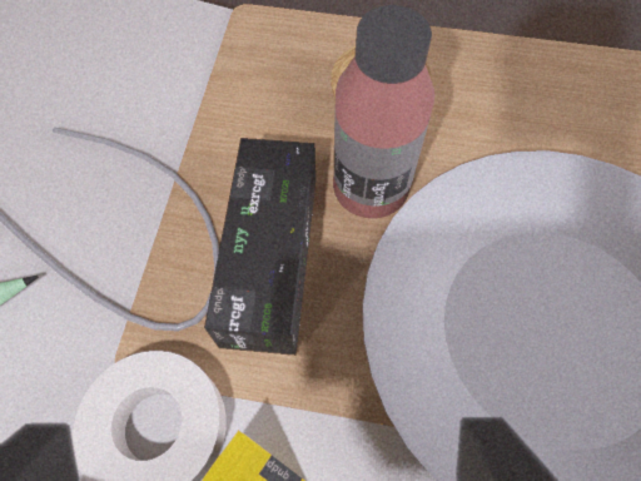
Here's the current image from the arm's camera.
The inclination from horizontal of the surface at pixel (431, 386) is 23°.
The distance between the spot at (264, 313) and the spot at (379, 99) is 10.7 centimetres.
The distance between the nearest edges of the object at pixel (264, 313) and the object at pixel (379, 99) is 1.0 centimetres.
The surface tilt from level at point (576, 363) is 0°.
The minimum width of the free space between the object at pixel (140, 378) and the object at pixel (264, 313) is 1.4 centimetres.
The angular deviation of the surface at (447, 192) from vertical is 67°.
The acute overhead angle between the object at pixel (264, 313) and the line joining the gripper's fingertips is 84°.
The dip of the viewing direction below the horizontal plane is 65°.
